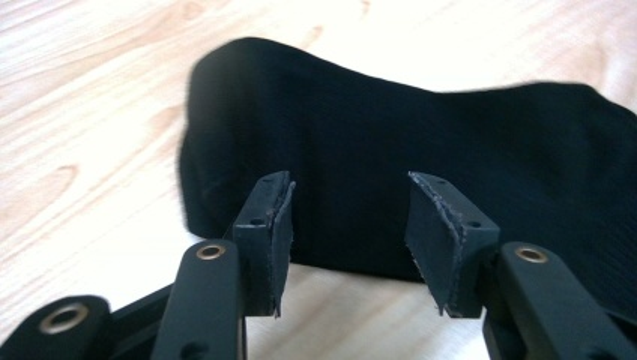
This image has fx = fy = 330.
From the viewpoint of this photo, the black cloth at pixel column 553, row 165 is 5.0 inches away.
